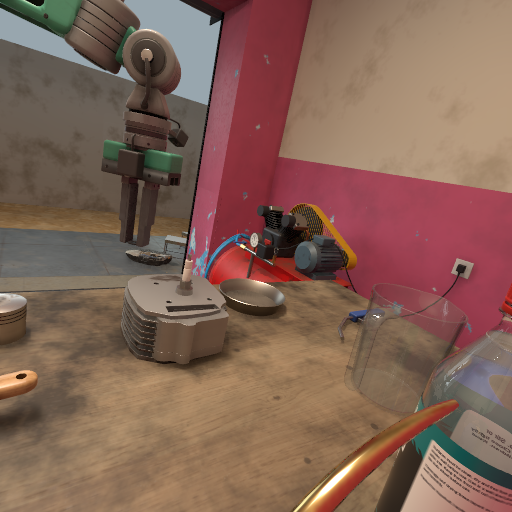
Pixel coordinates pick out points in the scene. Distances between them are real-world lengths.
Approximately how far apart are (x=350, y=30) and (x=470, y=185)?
4.664ft

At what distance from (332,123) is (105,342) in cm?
232.9

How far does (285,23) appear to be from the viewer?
2481mm

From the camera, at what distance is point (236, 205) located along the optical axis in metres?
2.782

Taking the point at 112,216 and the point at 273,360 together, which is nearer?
the point at 273,360

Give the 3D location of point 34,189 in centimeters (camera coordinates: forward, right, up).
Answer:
(457.0, -313.7, 94.2)

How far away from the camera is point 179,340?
415 millimetres

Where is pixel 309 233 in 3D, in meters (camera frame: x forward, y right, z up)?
(2.001, 0.332, 0.140)

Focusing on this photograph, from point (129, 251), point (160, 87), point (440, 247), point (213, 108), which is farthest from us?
point (129, 251)

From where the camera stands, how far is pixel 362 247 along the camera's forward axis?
213.1cm

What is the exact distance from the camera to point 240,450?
32.2 centimetres

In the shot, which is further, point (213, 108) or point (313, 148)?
point (213, 108)

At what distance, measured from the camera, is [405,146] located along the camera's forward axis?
1.901 metres

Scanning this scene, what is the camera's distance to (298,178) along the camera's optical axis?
2.638 m

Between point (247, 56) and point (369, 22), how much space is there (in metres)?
0.858

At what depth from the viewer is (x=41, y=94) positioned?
4.269 m

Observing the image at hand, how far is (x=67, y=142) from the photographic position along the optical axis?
4.601 meters

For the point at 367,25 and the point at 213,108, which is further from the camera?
the point at 213,108

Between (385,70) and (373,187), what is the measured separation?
0.723 meters

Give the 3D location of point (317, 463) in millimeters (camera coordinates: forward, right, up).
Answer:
(326, 62, -210)

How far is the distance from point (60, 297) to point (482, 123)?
6.290ft

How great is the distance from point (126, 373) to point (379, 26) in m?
2.495

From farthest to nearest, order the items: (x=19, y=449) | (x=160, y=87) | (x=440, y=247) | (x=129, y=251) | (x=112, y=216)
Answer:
(x=112, y=216)
(x=129, y=251)
(x=440, y=247)
(x=160, y=87)
(x=19, y=449)
